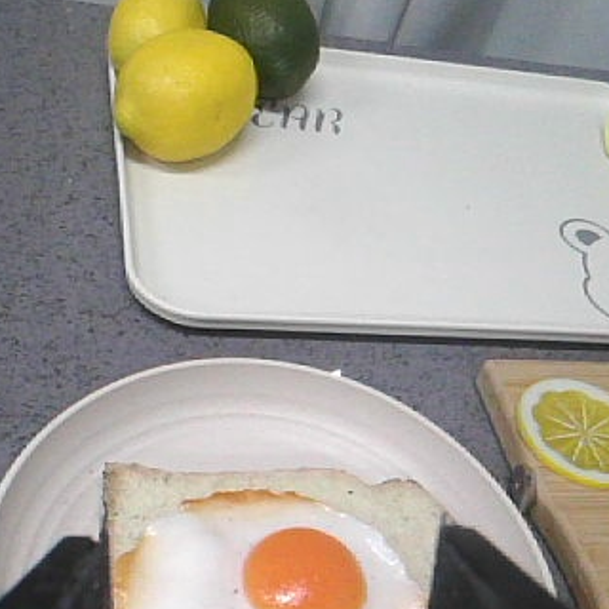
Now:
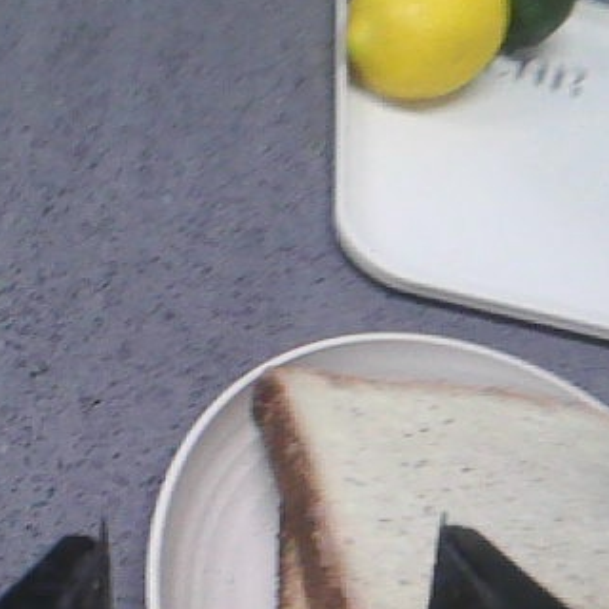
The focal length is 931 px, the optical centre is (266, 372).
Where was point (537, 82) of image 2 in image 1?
[301, 126]
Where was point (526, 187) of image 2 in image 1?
[300, 219]
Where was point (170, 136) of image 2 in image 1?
out of view
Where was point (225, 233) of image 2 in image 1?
[27, 308]
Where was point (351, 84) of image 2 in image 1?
[128, 156]
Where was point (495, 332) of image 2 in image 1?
[285, 348]
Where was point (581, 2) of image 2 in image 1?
[325, 51]
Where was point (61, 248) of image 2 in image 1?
out of view
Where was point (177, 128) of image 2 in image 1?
out of view
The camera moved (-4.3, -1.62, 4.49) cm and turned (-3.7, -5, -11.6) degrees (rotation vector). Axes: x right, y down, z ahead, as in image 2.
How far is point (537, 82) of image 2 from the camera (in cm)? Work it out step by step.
Same point in image 1: (301, 126)
Lens distortion: small
Corrected for the turn = (301, 126) rotated by (3.7, 5, 11.6) degrees = (440, 79)
Shift in x = 440 - 537 = -97 px
Pixels from centre = 440 - 266 = 174 px
Depth = (focal length * move right - pixels from centre * move ahead) / shift = (931 * (-4.3) - 174 * 4.49) / (-97) = (-4003.3 - 781.26) / (-97) = -4784.56 / (-97) = 49.3 cm
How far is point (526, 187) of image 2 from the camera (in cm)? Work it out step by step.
Same point in image 1: (300, 219)
Lens distortion: small
Corrected for the turn = (300, 219) rotated by (3.7, 5, 11.6) degrees = (419, 174)
Shift in x = 419 - 526 = -107 px
Pixels from centre = 419 - 266 = 153 px
Depth = (focal length * move right - pixels from centre * move ahead) / shift = (931 * (-4.3) - 153 * 4.49) / (-107) = (-4003.3 - 686.97) / (-107) = -4690.27 / (-107) = 43.8 cm
